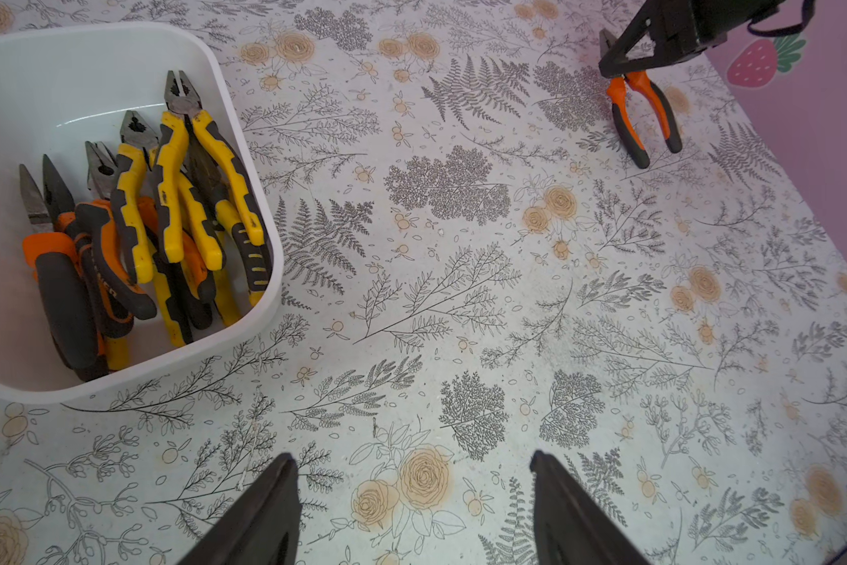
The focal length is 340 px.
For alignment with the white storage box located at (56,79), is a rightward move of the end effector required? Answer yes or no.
no
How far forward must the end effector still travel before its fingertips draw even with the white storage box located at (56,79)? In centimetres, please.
It's 21.9 centimetres.
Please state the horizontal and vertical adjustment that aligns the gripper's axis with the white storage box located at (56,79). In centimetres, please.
The gripper should go 26.8 centimetres to the left and 9.5 centimetres up.
